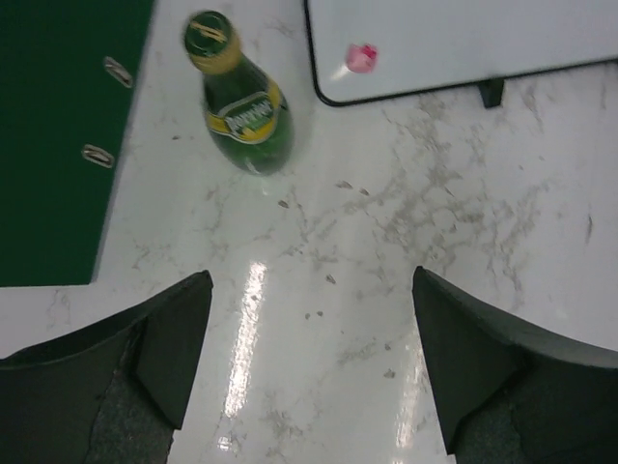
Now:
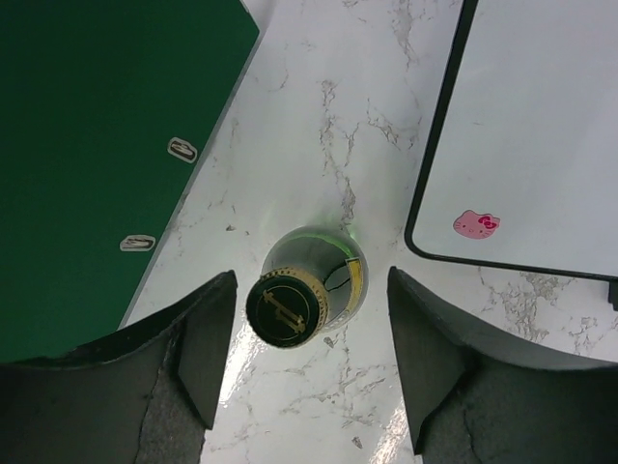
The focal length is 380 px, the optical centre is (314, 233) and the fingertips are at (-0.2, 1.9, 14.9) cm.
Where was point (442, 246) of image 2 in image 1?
[345, 88]
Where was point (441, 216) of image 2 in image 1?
[334, 56]
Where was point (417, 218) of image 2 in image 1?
[317, 64]
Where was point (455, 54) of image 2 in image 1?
out of view
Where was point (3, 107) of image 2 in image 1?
out of view
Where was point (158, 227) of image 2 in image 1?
[112, 148]
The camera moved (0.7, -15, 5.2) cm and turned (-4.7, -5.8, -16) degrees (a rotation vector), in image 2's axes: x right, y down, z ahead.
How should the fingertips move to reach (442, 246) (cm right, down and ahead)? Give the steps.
Same point in image 1: (345, 88)
Lens distortion: small
Without the rotation = (345, 88) rotated by (4.7, 5.8, 16) degrees = (431, 69)
Shift in y = 69 − 246 = -177 px
Pixels from centre = 69 − 233 = -164 px
Depth = (focal length × move down − pixels from centre × move ahead) / shift = (380 × (-15) − (-164) × 5.2) / (-177) = (-5700 − (-852.8)) / (-177) = -4847.2 / (-177) = 27.4 cm
Right of the camera = (x − centre x) × depth / focal length = (442 − 314) × 27.4 / 380 = 9.2 cm
Down from the camera = (y − centre y) × depth / focal length = (246 − 233) × 27.4 / 380 = 0.9 cm
Offset = (right, down, depth) − fingertips = (9.2, 0.9, 27.4) − (-0.2, 1.9, 14.9) = (9.4, -1.0, 12.5) cm
Between the fingers? no
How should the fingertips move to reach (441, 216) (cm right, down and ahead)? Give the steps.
Same point in image 1: (334, 56)
Lens distortion: small
Without the rotation = (334, 56) rotated by (4.7, 5.8, 16) degrees = (430, 32)
Shift in y = 32 − 216 = -184 px
Pixels from centre = 32 − 233 = -201 px
Depth = (focal length × move down − pixels from centre × move ahead) / shift = (380 × (-15) − (-201) × 5.2) / (-184) = (-5700 − (-1045.2)) / (-184) = -4654.8 / (-184) = 25.3 cm
Right of the camera = (x − centre x) × depth / focal length = (441 − 314) × 25.3 / 380 = 8.5 cm
Down from the camera = (y − centre y) × depth / focal length = (216 − 233) × 25.3 / 380 = -1.1 cm
Offset = (right, down, depth) − fingertips = (8.5, -1.1, 25.3) − (-0.2, 1.9, 14.9) = (8.7, -3.0, 10.4) cm
Between the fingers? no
